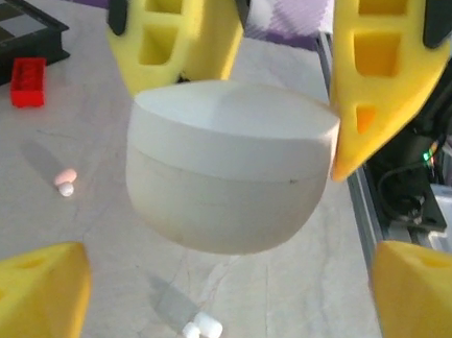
(1) Of the case and the pink earbud, which is a longer way from the camera? Answer in a sentence.
Solution: That's the pink earbud.
(2) How wide does the red brick measure? Tell me briefly.
Solution: Somewhere near 0.036 m.
(3) What's the range from the camera to the red brick? Answer in a sentence.
Solution: That's 0.438 m.
(4) How far does the pink earbud located at (66, 177) sit from the case located at (231, 172)? Tell me briefly.
Solution: Best guess: 0.334 m.
